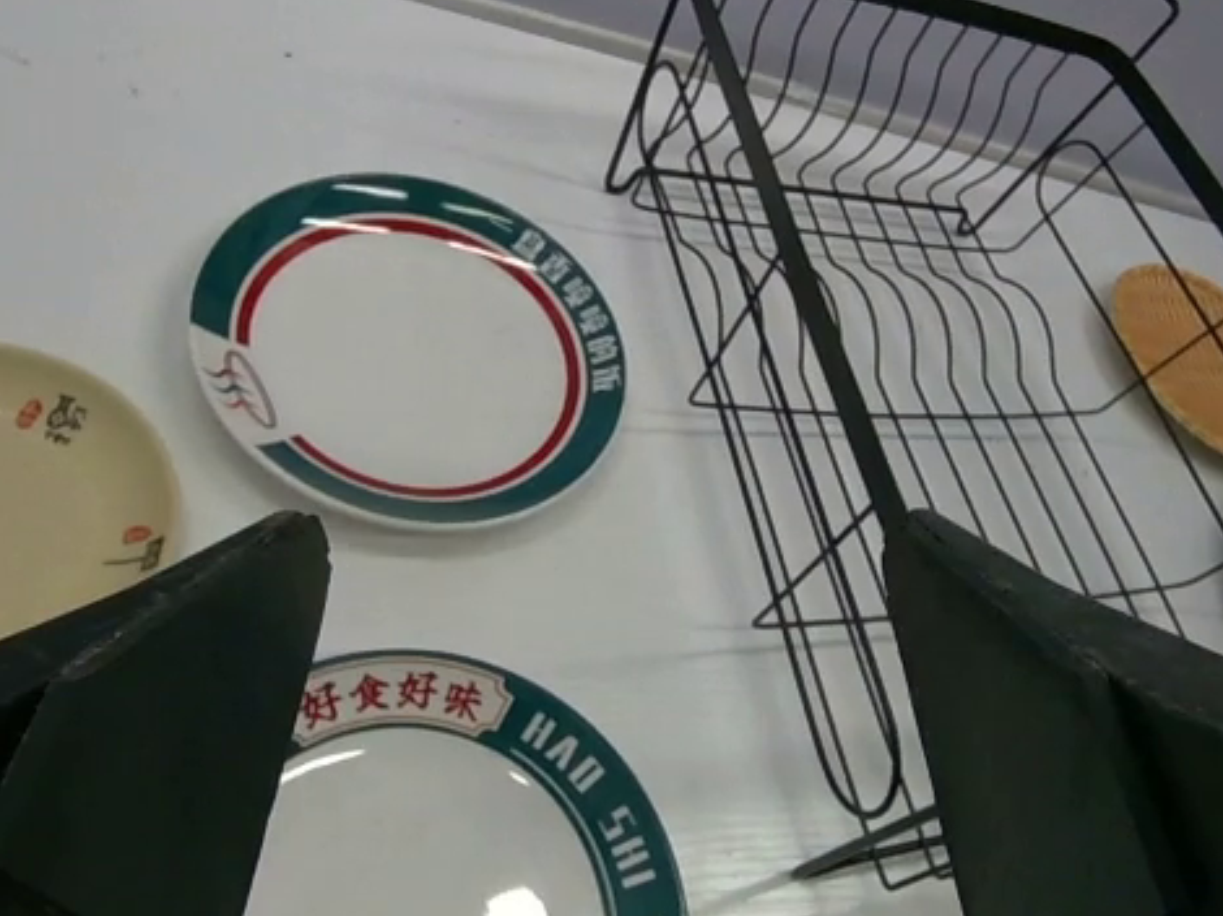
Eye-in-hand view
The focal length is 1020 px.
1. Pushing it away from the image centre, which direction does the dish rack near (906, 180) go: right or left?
Right
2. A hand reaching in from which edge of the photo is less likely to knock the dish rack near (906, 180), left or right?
Left
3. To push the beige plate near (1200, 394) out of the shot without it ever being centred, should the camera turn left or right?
Left
